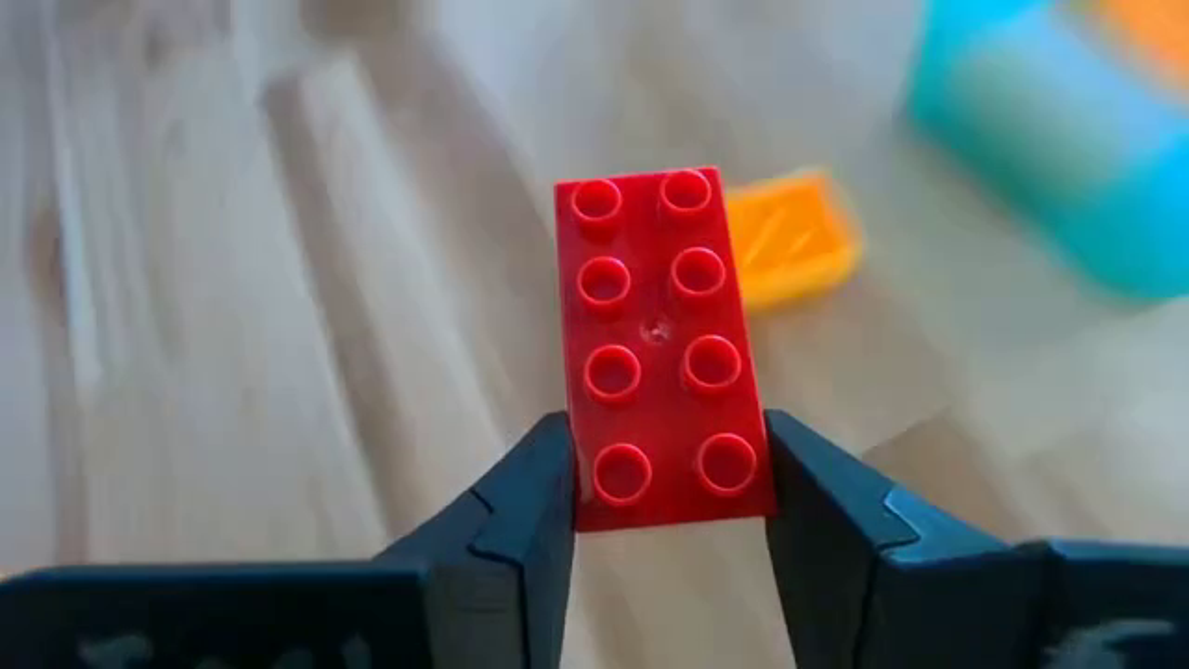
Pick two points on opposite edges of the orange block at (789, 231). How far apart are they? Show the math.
Physical size: about 3.8 cm
Opposite edges: (773, 178), (808, 292)
Size in pixels = sqrt((808 - 773)^2 + (292 - 178)^2) = 119 px
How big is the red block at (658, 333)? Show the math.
Physical size: about 6.2 cm
Opposite edges: (644, 175), (676, 521)
Size in pixels = sqrt((676 - 644)^2 + (521 - 175)^2) = 347 px
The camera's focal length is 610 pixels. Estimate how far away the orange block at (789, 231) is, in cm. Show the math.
Depth = focal length * physical size / size in pixels = 610 * 3.8 / 119 = 19.5 cm
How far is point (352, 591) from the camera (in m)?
0.04
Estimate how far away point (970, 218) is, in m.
0.21
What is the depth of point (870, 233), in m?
0.21
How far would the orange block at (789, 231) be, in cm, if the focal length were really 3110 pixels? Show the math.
Depth = focal length * physical size / size in pixels = 3110 * 3.8 / 119 = 99.3 cm
